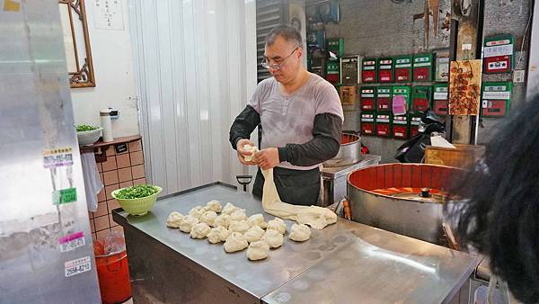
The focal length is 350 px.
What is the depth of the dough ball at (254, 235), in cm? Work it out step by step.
Edges: (247, 241), (261, 228)
Real size: about 7.4 cm
Apparent size = sqrt((261 - 247)^2 + (241 - 228)^2) = 19 px
Distance from the camera = focal length * real size / apparent size = 350 * 7.4 / 19 = 136.3 cm
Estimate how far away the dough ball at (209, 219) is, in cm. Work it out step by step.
Edges: (200, 216), (214, 222)
Real size: about 6.6 cm
Apparent size = sqrt((214 - 200)^2 + (222 - 216)^2) = 15 px
Distance from the camera = focal length * real size / apparent size = 350 * 6.6 / 15 = 154.0 cm
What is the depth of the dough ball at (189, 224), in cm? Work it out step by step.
Edges: (194, 216), (180, 231)
Real size: about 8.2 cm
Apparent size = sqrt((194 - 180)^2 + (231 - 216)^2) = 21 px
Distance from the camera = focal length * real size / apparent size = 350 * 8.2 / 21 = 136.7 cm
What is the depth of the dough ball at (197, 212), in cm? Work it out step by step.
Edges: (201, 205), (193, 216)
Real size: about 6.2 cm
Apparent size = sqrt((201 - 193)^2 + (216 - 205)^2) = 14 px
Distance from the camera = focal length * real size / apparent size = 350 * 6.2 / 14 = 155.0 cm
